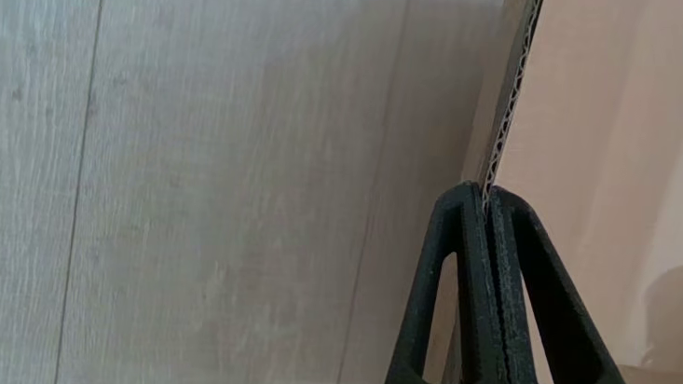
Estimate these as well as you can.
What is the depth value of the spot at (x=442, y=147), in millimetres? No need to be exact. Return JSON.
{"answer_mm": 512}
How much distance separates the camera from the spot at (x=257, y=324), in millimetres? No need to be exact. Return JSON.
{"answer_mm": 477}
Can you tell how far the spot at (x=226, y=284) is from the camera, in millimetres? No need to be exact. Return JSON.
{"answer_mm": 466}
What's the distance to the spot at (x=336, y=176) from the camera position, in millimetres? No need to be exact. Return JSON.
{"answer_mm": 484}
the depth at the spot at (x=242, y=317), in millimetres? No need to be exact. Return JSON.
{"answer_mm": 473}
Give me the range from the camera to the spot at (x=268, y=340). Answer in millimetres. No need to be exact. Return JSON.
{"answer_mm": 481}
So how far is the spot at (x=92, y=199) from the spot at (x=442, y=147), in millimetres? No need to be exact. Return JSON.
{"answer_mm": 267}
